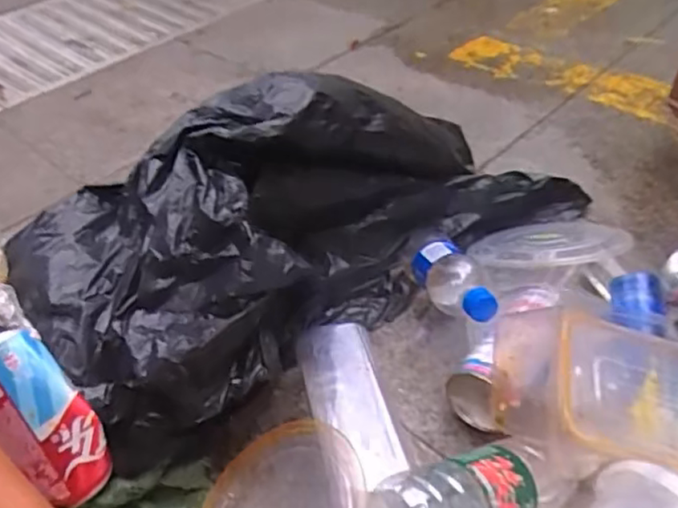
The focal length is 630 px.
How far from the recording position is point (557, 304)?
19.75 inches

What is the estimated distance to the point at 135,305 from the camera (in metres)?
0.520

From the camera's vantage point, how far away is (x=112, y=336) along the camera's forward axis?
0.511 m

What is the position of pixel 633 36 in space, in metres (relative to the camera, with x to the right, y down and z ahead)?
(0.548, -0.407, 1.193)

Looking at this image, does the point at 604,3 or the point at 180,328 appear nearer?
the point at 180,328

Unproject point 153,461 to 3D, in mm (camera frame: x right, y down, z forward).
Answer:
(-153, 172, 512)

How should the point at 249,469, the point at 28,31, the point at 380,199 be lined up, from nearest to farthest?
1. the point at 249,469
2. the point at 380,199
3. the point at 28,31

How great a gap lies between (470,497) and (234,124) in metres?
0.357

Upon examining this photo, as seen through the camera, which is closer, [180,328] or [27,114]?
[180,328]

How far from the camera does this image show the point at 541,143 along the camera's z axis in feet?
3.138

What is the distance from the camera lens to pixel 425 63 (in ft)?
3.742

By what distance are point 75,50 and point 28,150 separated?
36.0cm

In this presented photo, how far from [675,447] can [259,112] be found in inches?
17.31

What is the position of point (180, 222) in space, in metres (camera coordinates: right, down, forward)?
(-0.134, -0.027, 0.522)

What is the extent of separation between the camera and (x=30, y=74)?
1.191 meters

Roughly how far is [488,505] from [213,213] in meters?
0.305

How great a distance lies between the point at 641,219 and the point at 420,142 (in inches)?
13.09

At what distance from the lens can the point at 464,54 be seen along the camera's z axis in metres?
1.151

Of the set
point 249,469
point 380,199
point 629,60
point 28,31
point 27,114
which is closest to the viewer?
point 249,469

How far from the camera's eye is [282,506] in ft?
1.757

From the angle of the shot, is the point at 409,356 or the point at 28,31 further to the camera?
the point at 28,31

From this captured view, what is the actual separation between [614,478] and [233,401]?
299 mm

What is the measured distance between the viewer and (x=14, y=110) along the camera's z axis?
1.056 meters
